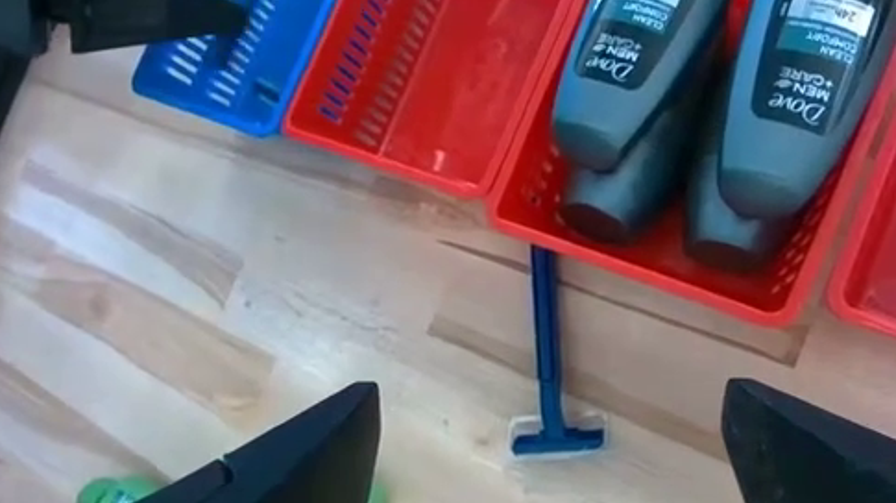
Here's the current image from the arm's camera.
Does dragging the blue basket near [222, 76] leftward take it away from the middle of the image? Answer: yes
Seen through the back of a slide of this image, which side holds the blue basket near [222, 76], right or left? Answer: right
